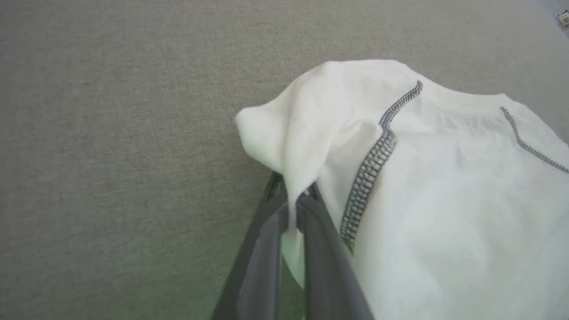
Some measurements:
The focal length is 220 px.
| the point at (x=399, y=22)/the point at (x=65, y=42) closer to camera | point at (x=65, y=42) |
| spatial distance the point at (x=125, y=94) to the point at (x=194, y=166) (inches) | 2.4 |
| point-to-point distance the point at (x=88, y=196)–the point at (x=399, y=22) (inches) | 11.9 |
| the point at (x=194, y=166) range from camera (inches) | 4.9 |
| estimated depth of the point at (x=244, y=89) (inches) | 5.9 |
| the point at (x=65, y=42)–the point at (x=69, y=71) distance (inches) | 1.0 |
